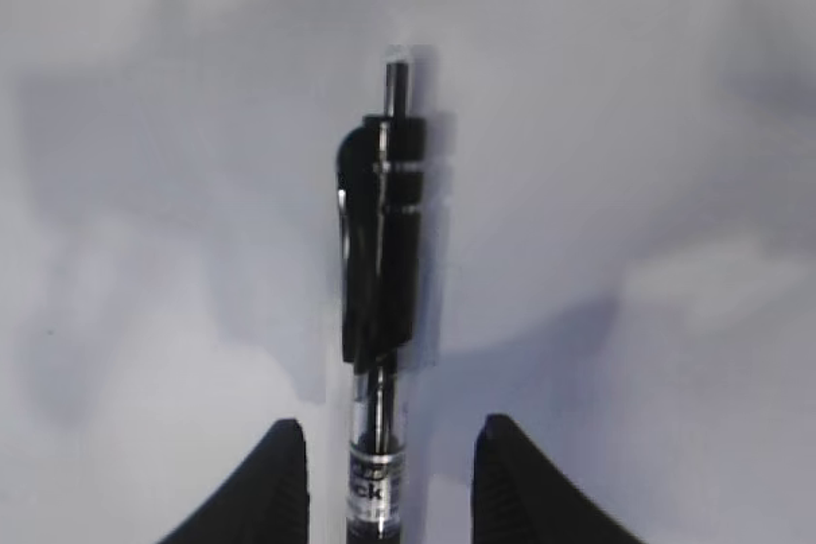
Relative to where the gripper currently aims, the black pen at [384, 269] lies 0 mm left and 27 mm up.
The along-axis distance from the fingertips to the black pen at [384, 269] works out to 15 mm.
